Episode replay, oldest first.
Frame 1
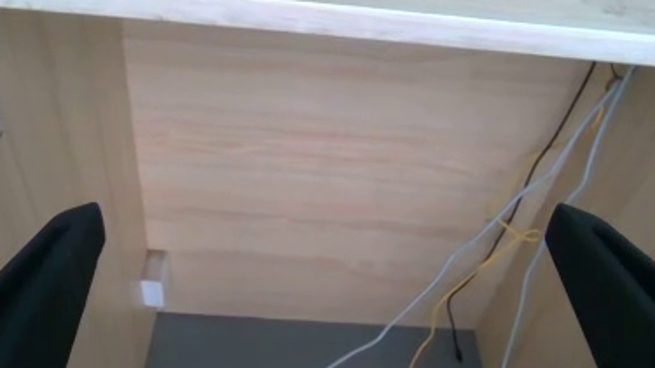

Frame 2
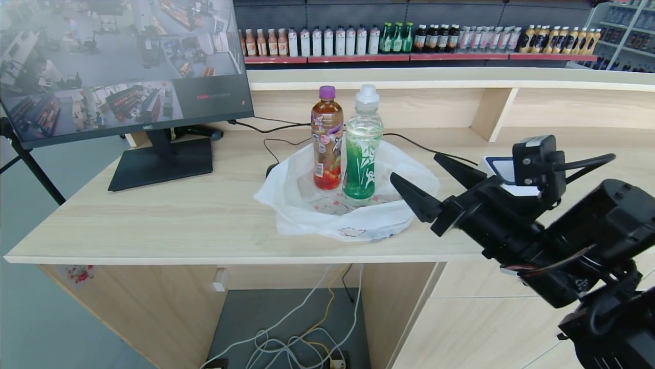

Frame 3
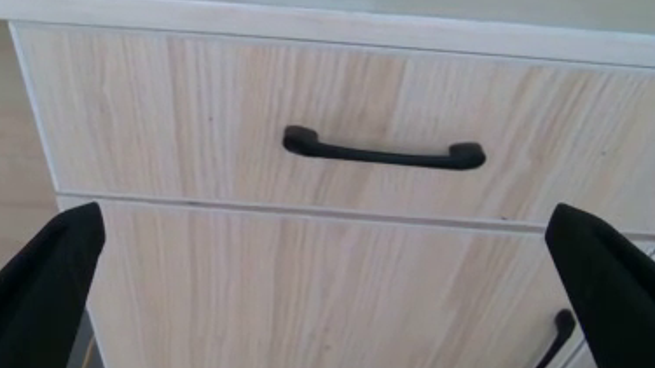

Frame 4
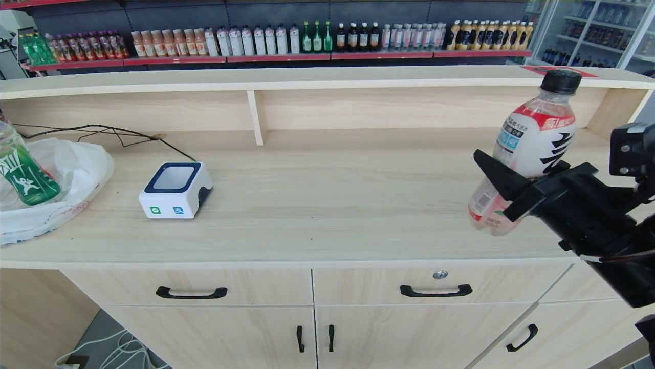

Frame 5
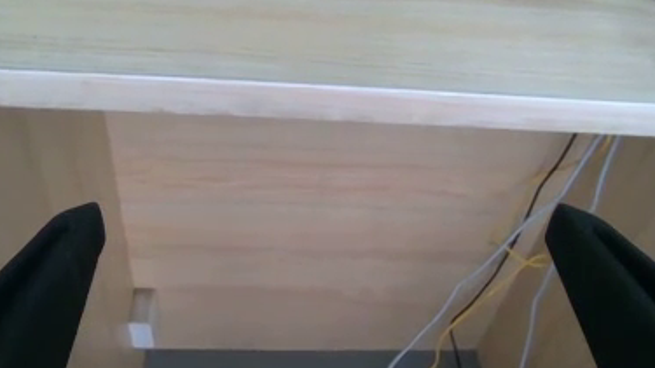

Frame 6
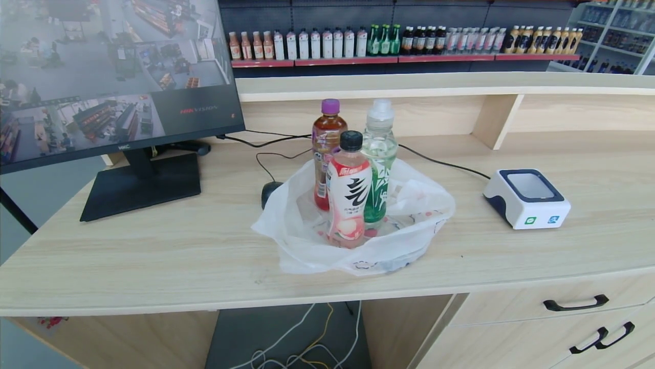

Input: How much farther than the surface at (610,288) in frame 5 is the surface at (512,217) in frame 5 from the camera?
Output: 885 millimetres
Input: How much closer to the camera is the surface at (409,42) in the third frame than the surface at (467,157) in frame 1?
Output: 655 millimetres
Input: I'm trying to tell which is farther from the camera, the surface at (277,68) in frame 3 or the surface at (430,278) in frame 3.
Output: The surface at (430,278) in frame 3
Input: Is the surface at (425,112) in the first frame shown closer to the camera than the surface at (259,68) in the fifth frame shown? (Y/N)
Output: N
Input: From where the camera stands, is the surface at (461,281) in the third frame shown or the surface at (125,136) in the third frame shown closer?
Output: The surface at (125,136) in the third frame shown
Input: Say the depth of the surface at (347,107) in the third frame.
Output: 367 millimetres
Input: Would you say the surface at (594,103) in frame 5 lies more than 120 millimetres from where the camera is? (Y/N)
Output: Y
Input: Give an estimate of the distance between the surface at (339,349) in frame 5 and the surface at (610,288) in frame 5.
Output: 1148 millimetres
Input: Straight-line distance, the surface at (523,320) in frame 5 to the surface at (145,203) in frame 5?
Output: 698 millimetres
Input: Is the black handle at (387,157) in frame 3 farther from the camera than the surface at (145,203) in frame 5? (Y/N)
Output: N
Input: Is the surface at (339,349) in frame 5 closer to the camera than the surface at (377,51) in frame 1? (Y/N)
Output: N
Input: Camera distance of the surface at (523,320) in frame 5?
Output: 1058 millimetres
